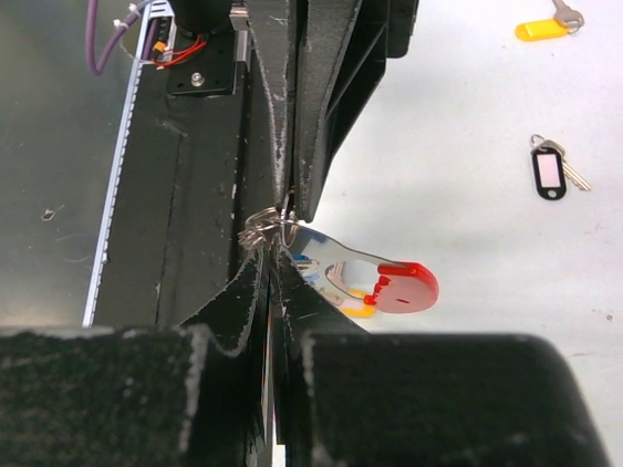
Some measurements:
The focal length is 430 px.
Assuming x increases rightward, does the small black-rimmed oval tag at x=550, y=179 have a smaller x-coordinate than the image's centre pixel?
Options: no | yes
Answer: no
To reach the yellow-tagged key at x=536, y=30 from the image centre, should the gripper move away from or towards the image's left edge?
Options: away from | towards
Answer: away from
